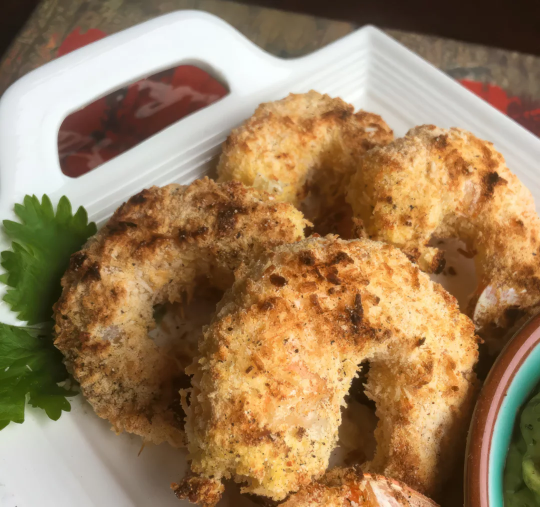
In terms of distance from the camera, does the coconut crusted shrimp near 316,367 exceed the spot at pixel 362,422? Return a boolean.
false
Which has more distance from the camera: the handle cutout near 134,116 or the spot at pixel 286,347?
the handle cutout near 134,116
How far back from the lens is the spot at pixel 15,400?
17 cm
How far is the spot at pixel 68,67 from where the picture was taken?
19 cm
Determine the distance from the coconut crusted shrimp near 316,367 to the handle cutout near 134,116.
13 cm
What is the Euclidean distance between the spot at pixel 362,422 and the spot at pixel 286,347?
4 cm
